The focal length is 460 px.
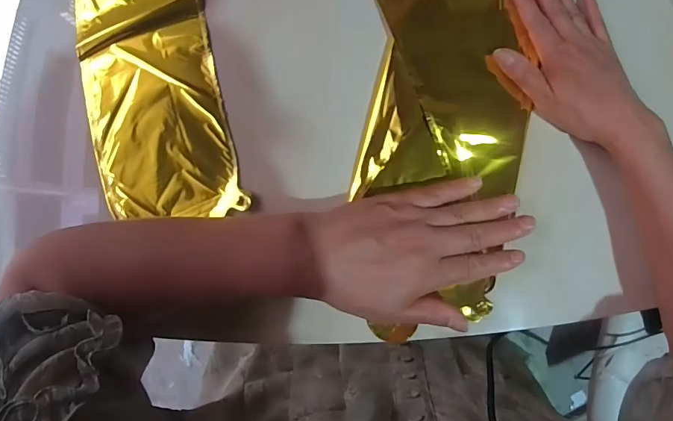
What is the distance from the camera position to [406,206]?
319 mm

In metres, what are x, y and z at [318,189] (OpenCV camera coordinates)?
(-0.013, -0.015, 0.342)

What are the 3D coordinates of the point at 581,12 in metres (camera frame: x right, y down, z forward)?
(0.208, -0.177, 0.334)

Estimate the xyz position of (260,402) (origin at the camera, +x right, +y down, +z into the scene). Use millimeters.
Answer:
(-64, 141, 321)

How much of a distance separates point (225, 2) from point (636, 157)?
34.9 centimetres

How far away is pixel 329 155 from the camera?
34.3 cm

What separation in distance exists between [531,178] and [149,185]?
30.2 cm

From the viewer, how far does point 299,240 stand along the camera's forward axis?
0.294 metres

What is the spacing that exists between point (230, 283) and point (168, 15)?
223mm

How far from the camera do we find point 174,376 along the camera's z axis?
1.105 m

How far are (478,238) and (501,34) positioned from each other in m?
0.174

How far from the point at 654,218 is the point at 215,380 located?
17.72 inches

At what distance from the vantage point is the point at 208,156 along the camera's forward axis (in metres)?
0.342

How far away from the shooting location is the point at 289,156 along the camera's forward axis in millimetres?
343

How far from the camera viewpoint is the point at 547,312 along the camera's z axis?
335 millimetres

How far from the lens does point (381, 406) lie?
0.325 meters

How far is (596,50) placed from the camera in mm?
309

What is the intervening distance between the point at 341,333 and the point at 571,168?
22.7 centimetres
